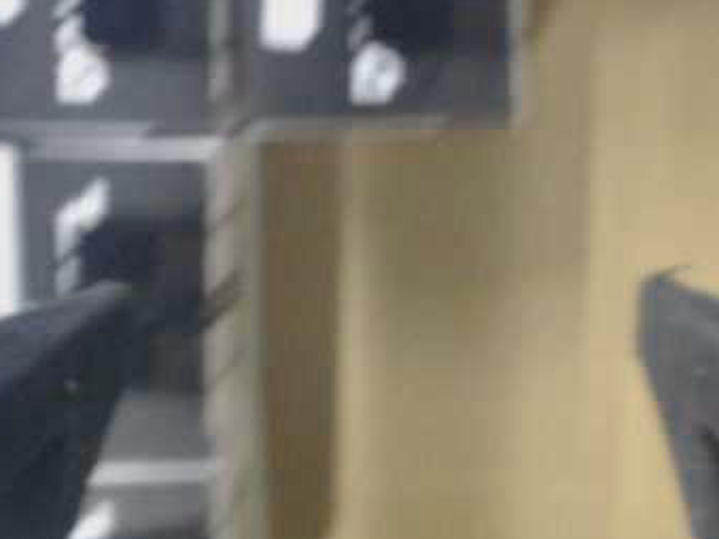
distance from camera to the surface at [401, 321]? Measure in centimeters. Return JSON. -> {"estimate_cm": 29.5}
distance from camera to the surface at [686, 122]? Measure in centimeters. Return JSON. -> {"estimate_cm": 28.4}
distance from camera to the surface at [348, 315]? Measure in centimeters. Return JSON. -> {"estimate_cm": 29.5}
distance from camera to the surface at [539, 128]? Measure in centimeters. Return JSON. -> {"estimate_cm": 28.5}
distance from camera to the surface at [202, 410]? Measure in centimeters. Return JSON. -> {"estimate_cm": 25.0}
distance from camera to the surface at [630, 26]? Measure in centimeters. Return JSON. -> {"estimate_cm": 28.0}
